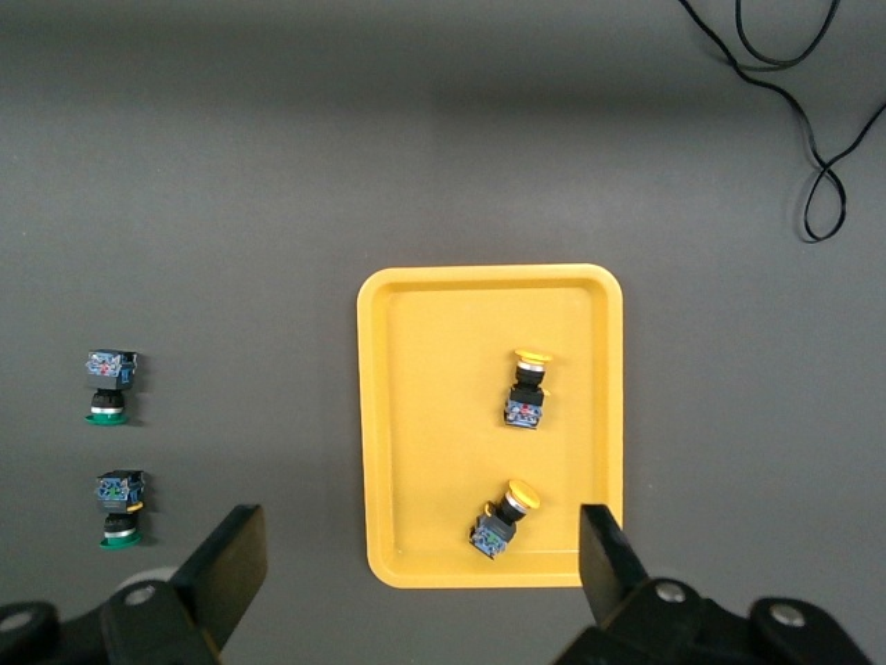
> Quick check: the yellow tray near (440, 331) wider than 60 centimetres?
No
